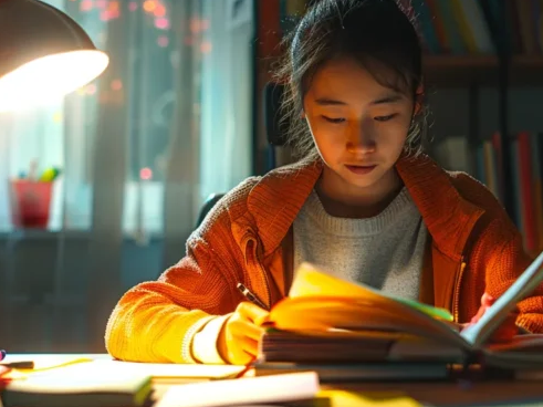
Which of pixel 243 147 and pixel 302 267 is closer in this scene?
pixel 302 267

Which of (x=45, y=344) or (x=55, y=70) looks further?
(x=45, y=344)

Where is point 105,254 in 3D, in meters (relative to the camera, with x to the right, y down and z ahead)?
(-0.39, 0.12, 2.17)

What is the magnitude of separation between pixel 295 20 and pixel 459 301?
835 millimetres

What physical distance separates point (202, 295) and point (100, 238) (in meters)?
0.94

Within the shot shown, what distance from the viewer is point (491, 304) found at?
951mm

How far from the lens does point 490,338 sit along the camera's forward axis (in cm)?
88

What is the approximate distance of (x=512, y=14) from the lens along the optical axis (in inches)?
80.3

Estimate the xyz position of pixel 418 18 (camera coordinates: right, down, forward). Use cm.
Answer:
(33, -42, 202)

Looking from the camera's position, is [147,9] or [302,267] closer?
[302,267]

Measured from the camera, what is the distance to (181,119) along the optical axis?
2.17 meters

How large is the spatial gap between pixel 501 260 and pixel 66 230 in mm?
1222

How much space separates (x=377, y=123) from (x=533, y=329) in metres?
0.35

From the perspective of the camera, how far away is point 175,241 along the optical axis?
2.18 meters

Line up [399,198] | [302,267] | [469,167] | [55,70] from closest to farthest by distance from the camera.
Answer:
[302,267] < [55,70] < [399,198] < [469,167]

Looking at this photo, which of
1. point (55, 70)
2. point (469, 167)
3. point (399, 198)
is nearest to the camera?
point (55, 70)

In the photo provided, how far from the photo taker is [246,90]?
221 cm

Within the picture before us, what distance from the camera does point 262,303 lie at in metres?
1.31

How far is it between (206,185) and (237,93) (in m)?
0.24

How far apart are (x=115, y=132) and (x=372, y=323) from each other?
145 cm

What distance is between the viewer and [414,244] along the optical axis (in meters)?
1.42

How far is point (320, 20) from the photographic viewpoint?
1338 mm

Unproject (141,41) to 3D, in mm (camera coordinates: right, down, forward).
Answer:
(-310, -386, 2168)
